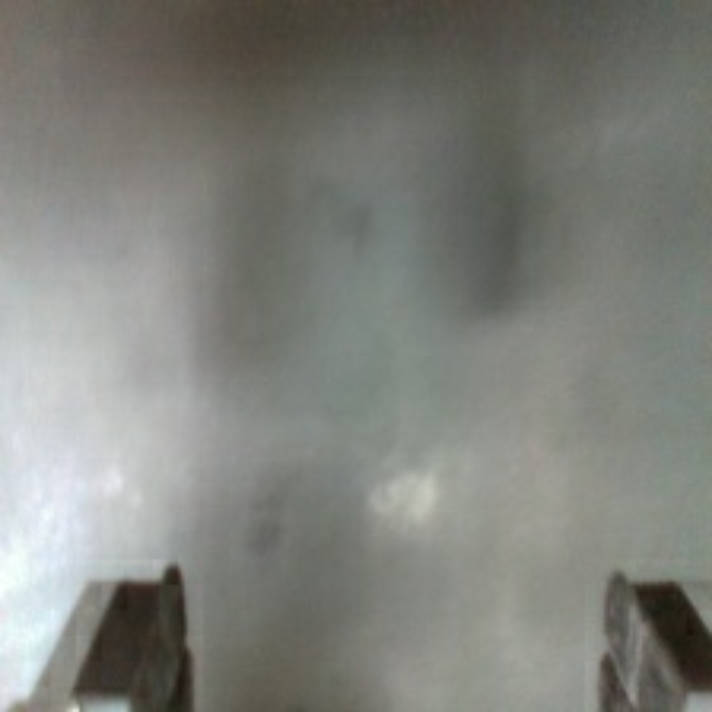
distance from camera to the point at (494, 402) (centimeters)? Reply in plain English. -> The point at (494, 402) has a depth from the camera of 11.2 centimeters.
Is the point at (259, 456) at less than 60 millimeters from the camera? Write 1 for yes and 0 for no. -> 0
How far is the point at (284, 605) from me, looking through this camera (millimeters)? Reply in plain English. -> The range from the camera to the point at (284, 605) is 119 millimeters.
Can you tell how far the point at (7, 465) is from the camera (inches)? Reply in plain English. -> Along the camera's viewing axis, the point at (7, 465) is 4.0 inches out.
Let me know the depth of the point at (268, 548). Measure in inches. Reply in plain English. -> Relative to the camera, the point at (268, 548) sits at a depth of 4.5 inches.
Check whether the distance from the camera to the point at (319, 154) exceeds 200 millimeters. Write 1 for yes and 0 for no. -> 0
